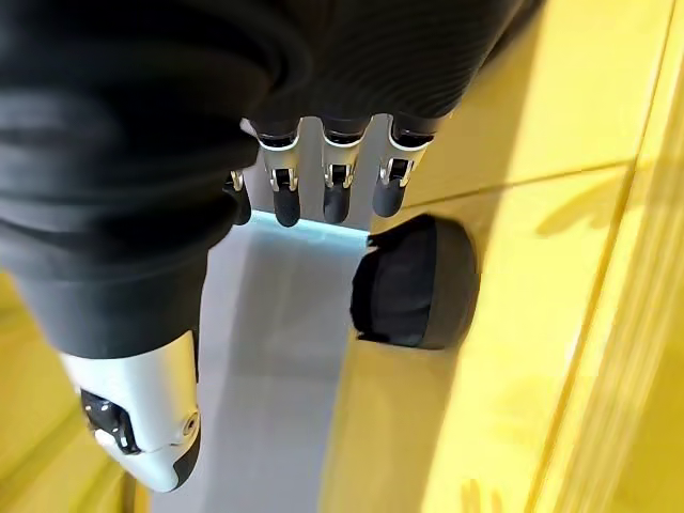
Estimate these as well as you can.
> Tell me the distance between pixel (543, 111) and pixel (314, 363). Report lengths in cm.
69.0
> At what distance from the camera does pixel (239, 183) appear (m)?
0.176
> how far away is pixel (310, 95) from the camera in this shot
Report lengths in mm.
81
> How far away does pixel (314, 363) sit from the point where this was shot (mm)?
817
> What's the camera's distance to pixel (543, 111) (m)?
0.242
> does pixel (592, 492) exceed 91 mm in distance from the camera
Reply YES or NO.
YES.
